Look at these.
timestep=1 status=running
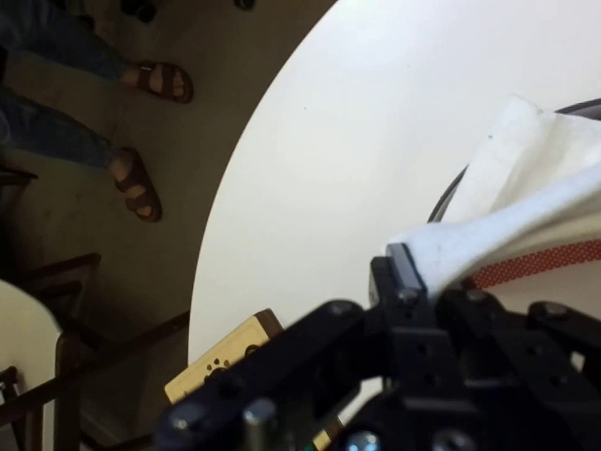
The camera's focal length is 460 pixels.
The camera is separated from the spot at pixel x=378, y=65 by 405 millimeters.
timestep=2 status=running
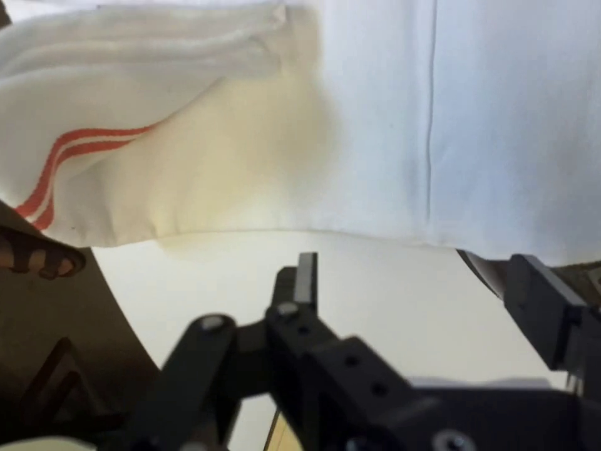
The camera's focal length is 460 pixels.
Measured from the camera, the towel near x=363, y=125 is 232 millimeters away.
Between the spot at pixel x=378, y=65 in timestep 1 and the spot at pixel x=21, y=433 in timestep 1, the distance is 1145 millimeters.
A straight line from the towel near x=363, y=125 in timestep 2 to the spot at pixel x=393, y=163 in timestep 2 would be 25 millimeters long.
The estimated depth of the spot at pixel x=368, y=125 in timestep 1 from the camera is 416 millimeters.
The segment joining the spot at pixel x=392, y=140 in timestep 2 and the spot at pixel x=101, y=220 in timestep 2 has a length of 160 millimeters.
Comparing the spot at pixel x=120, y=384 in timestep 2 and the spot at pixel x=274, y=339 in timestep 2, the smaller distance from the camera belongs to the spot at pixel x=274, y=339 in timestep 2.
